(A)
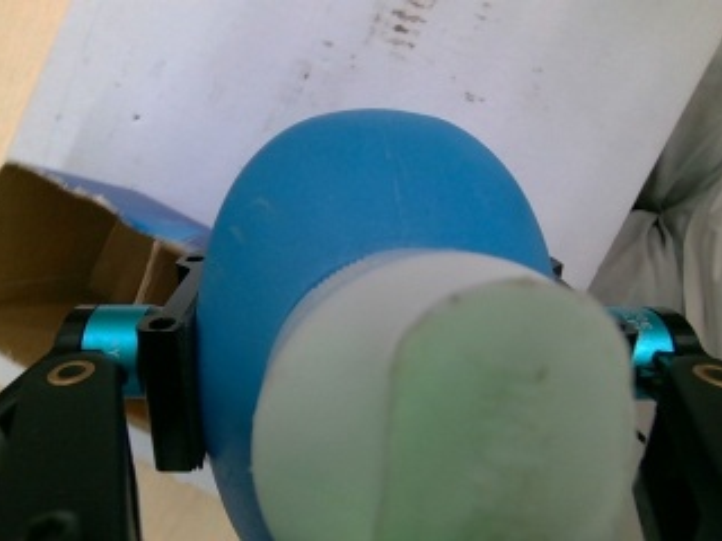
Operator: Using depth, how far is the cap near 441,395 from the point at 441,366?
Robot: 0.003 meters
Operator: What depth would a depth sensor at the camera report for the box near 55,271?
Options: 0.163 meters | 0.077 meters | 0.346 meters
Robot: 0.346 meters
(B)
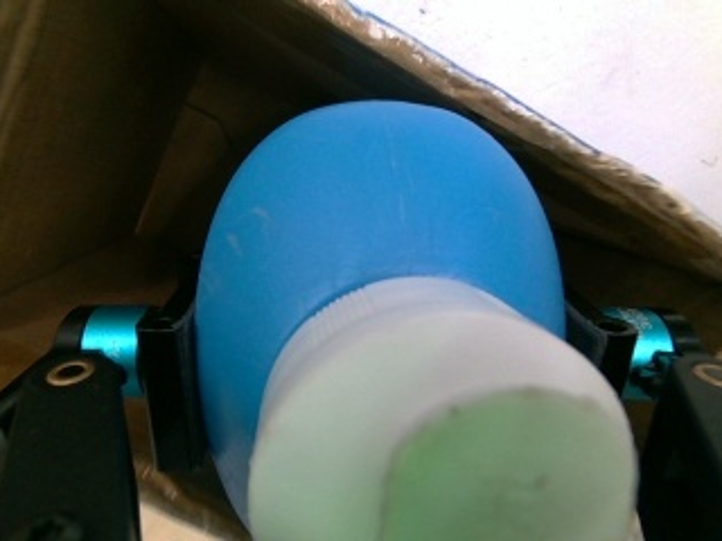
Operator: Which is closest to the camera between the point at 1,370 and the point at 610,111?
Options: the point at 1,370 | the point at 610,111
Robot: the point at 1,370
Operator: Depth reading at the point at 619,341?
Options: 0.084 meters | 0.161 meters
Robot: 0.084 meters
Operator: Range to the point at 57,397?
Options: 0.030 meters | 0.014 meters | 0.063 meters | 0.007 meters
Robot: 0.063 meters
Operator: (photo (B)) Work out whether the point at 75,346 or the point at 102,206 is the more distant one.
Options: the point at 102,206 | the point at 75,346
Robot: the point at 102,206
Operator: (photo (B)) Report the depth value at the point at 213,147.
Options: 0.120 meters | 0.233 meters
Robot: 0.233 meters
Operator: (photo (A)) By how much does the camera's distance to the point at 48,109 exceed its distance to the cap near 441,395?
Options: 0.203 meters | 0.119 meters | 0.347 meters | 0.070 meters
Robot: 0.347 meters
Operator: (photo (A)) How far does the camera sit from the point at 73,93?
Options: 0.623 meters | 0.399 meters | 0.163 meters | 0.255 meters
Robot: 0.399 meters
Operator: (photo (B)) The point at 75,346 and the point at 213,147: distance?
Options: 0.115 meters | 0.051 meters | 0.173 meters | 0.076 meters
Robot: 0.173 meters
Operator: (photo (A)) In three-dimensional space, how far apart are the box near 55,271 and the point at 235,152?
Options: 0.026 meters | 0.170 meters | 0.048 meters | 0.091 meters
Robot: 0.170 meters
